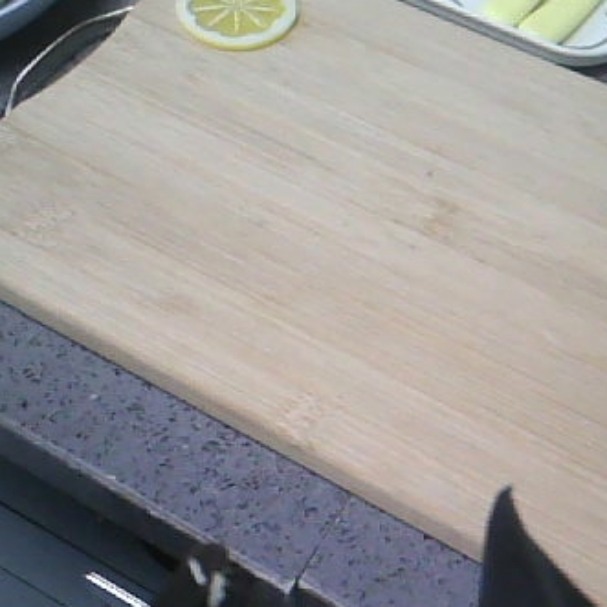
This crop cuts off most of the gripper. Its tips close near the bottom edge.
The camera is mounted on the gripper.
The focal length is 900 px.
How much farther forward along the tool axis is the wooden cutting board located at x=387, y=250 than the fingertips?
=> 0.261 m
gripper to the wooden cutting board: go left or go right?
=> Right
